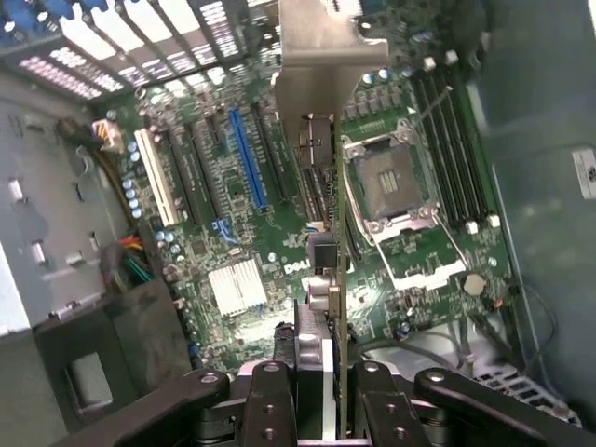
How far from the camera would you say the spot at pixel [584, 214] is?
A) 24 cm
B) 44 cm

A

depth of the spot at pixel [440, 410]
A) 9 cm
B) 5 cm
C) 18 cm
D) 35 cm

A

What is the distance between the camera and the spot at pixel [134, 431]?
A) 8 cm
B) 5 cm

A

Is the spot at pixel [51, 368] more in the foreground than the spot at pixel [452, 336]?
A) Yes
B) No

A

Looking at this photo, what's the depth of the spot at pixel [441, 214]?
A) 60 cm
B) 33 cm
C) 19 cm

B

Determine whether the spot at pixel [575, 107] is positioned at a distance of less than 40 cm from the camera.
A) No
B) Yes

B

